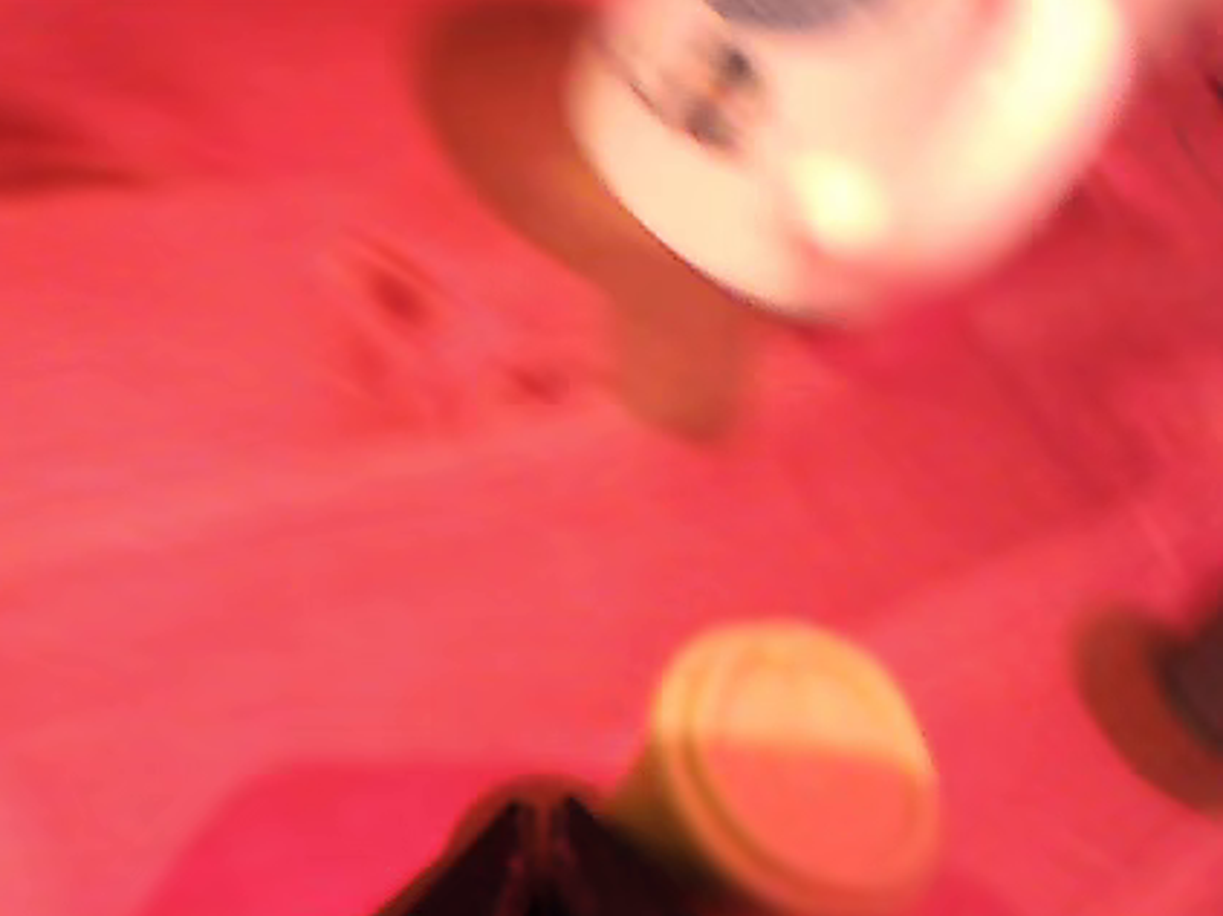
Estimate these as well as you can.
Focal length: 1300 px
Can I get the width of the green capsule in centimetres? Answer: That'd be about 2.8 cm.
Where along the depth axis is the green capsule, counting from the camera in centimetres? Answer: 11.7 cm or so.
